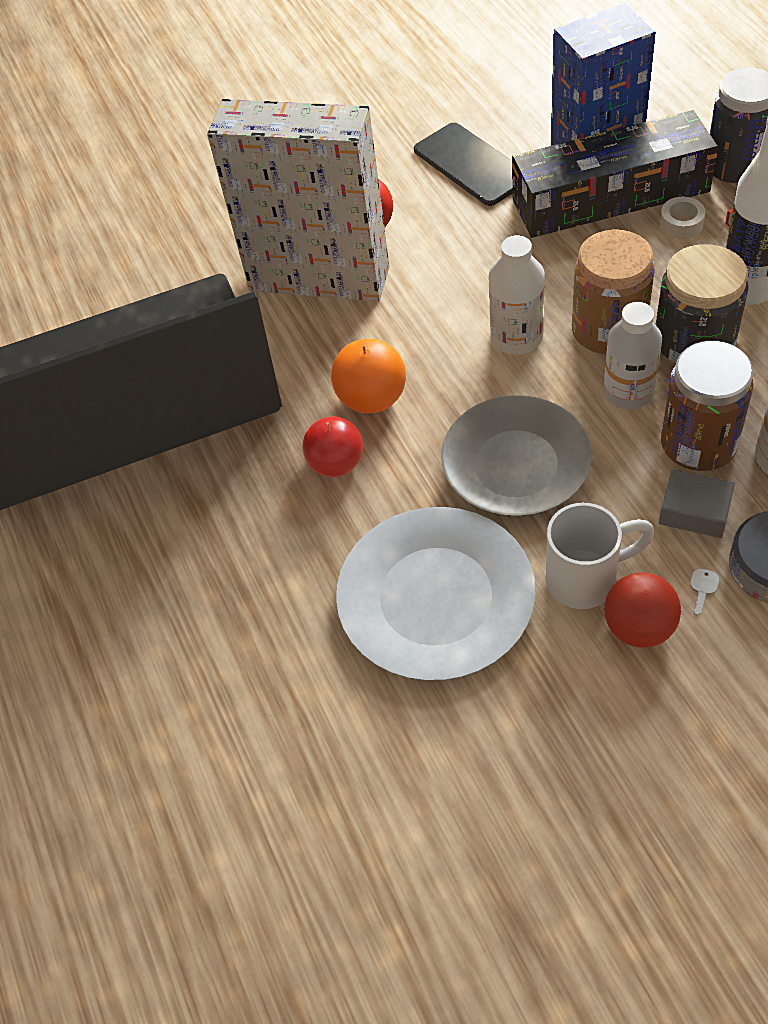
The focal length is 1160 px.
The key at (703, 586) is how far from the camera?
107.6 centimetres
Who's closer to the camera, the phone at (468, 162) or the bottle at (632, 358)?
The bottle
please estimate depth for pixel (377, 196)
125.0 centimetres
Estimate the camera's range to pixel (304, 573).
113.0 centimetres
